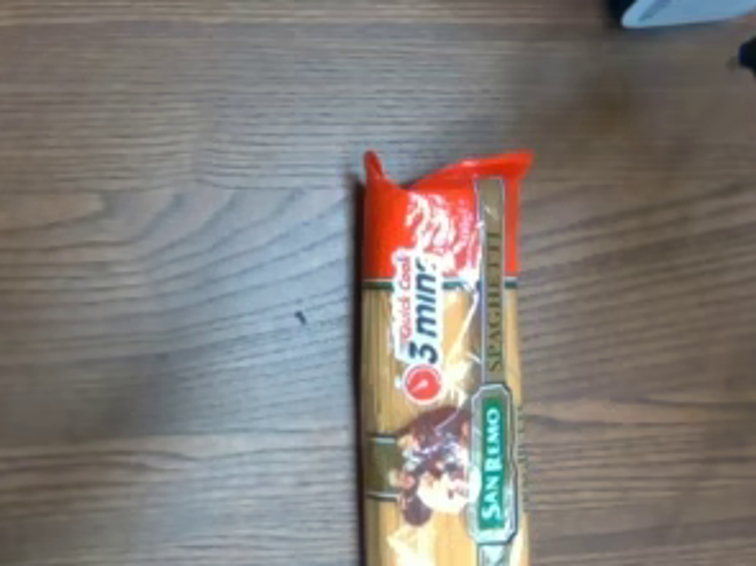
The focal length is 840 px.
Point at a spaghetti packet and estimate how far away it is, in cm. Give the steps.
Position in the image: (444, 523)
Endpoints: (361, 444), (517, 442)
Apparent size = sqrt((517 - 361)^2 + (444 - 442)^2) = 156 px
Real size: about 7.8 cm
Depth = focal length * real size / apparent size = 840 * 7.8 / 156 = 42.0 cm
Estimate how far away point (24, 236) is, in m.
0.414
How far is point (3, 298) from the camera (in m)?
0.410
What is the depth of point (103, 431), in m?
0.413
